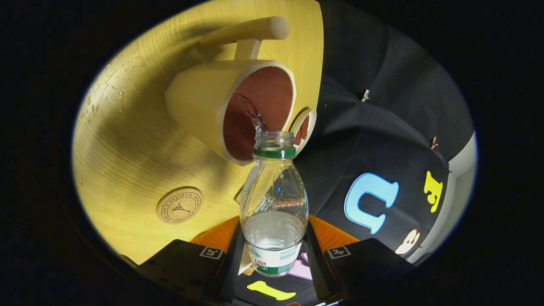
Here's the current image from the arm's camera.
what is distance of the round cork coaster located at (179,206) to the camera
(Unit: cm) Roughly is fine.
18 cm from the camera.
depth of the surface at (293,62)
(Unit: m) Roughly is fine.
It's roughly 0.25 m from the lens.
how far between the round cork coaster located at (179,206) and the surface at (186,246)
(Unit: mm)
About 164 mm apart.
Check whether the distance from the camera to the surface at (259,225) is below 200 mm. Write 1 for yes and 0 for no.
1
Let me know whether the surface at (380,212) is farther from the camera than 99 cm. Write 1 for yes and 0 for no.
0
